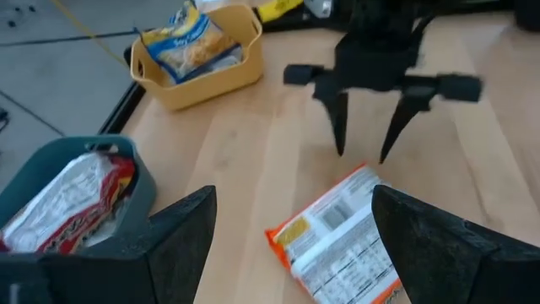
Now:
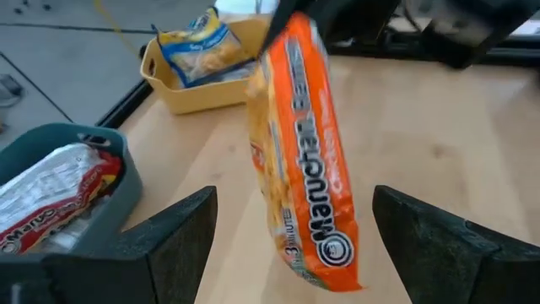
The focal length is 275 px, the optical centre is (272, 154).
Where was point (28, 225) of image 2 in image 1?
[62, 234]
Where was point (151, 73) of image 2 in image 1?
[141, 75]
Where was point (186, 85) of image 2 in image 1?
[177, 81]
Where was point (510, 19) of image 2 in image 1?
moved
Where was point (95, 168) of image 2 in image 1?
[111, 173]
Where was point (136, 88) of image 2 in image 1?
[128, 91]
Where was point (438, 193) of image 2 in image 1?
[434, 144]
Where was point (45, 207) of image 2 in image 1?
[74, 216]
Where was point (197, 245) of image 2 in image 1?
on the gripper
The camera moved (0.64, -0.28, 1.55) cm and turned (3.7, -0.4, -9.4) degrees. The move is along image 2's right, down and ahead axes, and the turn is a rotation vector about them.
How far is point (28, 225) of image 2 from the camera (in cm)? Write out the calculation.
Match in image 1: (62, 234)
Lens distortion: small
Without the rotation = (62, 234) rotated by (-3.7, 0.4, 9.4) degrees = (50, 217)
Disparity in x = 50 − 28 = 22 px
Pixels from centre = 50 − 272 = -222 px
Depth = (focal length × move right − pixels from centre × move ahead) / disparity = (275 × 0.64 − (-222) × 1.55) / 22 = (176 − (-344.1)) / 22 = 520.1 / 22 = 23.6 cm
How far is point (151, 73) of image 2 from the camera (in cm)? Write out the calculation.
Match in image 1: (141, 75)
Lens distortion: small
Without the rotation = (141, 75) rotated by (-3.7, 0.4, 9.4) degrees = (159, 74)
Disparity in x = 159 − 151 = 8 px, too small to triangulate
Depth by eye ≈ 40.9 cm
